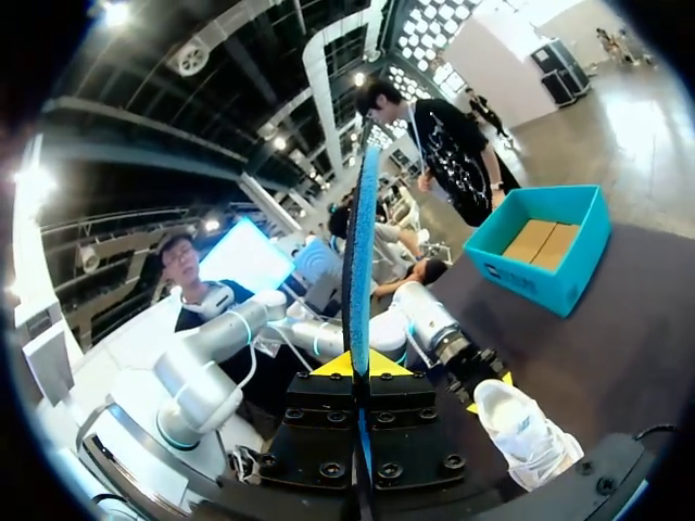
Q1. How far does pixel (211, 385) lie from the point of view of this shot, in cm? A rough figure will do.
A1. 29 centimeters.

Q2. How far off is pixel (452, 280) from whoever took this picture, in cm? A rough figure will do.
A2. 83 centimeters.

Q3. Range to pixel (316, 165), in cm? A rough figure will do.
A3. 672 centimeters.

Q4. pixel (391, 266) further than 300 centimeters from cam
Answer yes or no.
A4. No.

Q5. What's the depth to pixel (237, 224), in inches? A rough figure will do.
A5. 67 inches.

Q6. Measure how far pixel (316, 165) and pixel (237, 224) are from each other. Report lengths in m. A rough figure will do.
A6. 5.80 meters.

